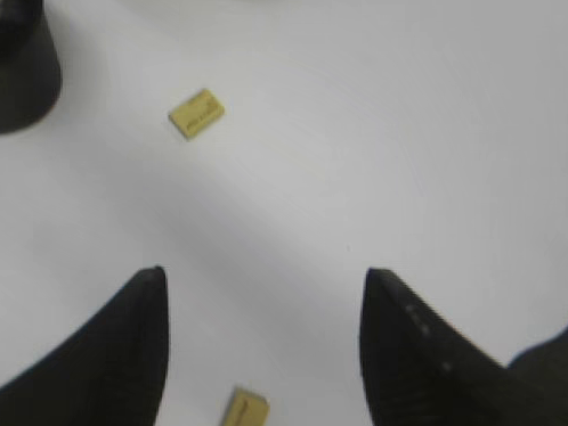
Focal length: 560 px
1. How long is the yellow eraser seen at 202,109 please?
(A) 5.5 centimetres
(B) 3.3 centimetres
(B)
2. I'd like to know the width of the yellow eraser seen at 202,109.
2.0 centimetres
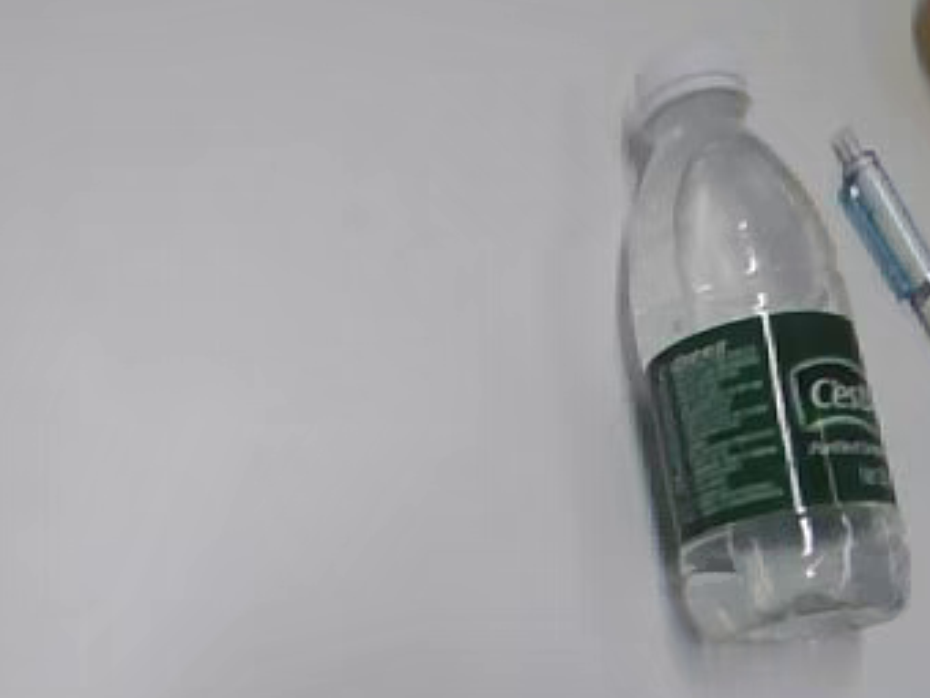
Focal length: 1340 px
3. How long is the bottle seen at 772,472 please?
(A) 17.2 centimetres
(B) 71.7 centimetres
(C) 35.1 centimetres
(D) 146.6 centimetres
(A)
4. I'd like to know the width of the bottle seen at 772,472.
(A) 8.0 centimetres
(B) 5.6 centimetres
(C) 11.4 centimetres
(B)
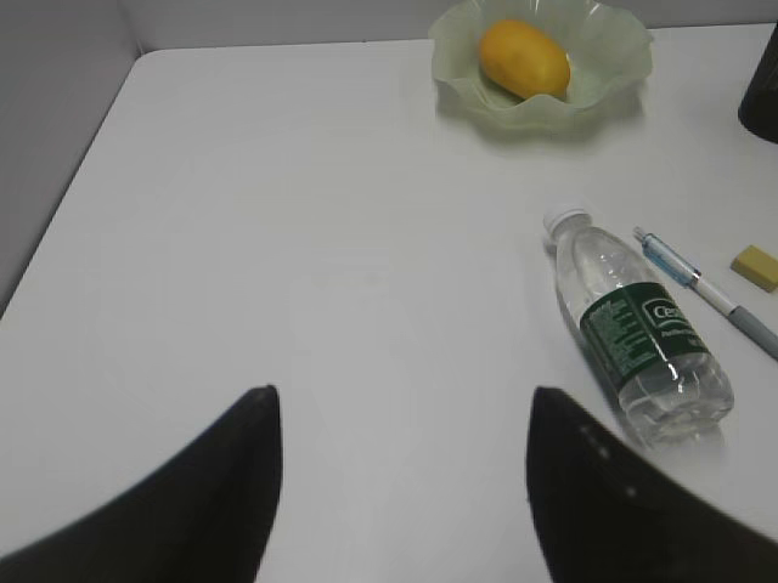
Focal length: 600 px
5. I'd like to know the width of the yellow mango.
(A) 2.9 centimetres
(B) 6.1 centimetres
(B)
